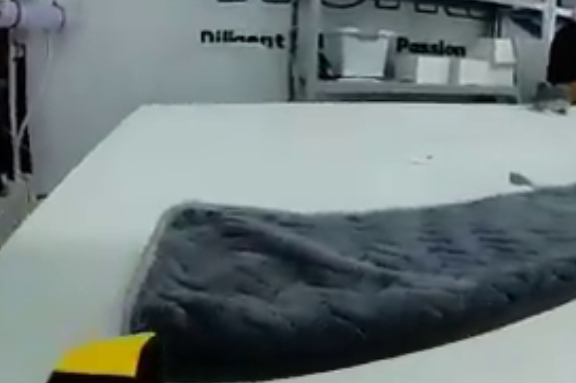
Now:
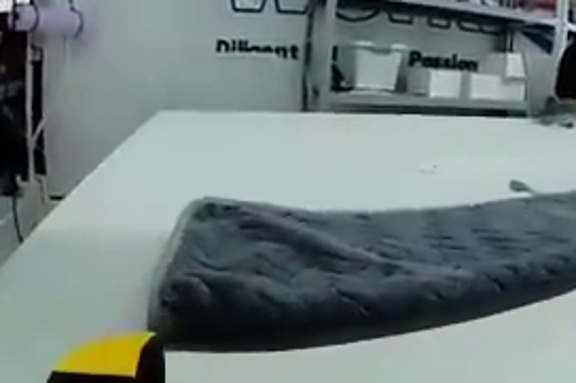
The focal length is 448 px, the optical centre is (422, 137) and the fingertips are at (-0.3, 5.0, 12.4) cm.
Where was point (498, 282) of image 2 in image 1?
[506, 292]
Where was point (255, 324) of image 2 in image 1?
[239, 350]
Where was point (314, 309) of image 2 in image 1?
[303, 332]
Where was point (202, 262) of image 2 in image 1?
[178, 280]
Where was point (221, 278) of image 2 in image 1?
[199, 299]
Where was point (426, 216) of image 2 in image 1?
[422, 216]
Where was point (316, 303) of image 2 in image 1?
[305, 325]
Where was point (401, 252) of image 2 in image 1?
[397, 260]
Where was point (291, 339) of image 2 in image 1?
[280, 365]
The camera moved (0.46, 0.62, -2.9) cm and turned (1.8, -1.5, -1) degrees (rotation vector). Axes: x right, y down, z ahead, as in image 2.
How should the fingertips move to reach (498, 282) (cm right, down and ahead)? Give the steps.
Match in image 1: (506, 292)
Lens distortion: small
Corrected for the turn = (506, 292) rotated by (-1.8, 1.5, 1) degrees = (516, 310)
Shift in y = 310 - 282 = 28 px
Pixels from centre = 310 - 137 = 173 px
Depth = (focal length * move down - pixels from centre * move ahead) / shift = (448 * 0.62 - 173 * (-2.9)) / 28 = (277.76 - (-501.7)) / 28 = 779.46 / 28 = 27.8 cm
Right of the camera: about 5.0 cm
Down from the camera: about 9.5 cm
From the fingertips = (right, down, depth) - fingertips = (5.0, 9.5, 27.8) - (-0.3, 5.0, 12.4) = (5.3, 4.5, 15.4) cm
If I closed now, would that point be between the fingertips? no
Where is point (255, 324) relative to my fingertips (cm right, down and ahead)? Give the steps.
Match in image 1: (239, 350)
Lens distortion: too large to triangulate
Estimated depth: about 20.6 cm
Right of the camera: about -8.7 cm
Down from the camera: about 9.7 cm
From the fingertips = (right, down, depth) - fingertips = (-8.7, 9.7, 20.6) - (-0.3, 5.0, 12.4) = (-8.4, 4.7, 8.2) cm
If I closed now, would that point be between the fingertips? no
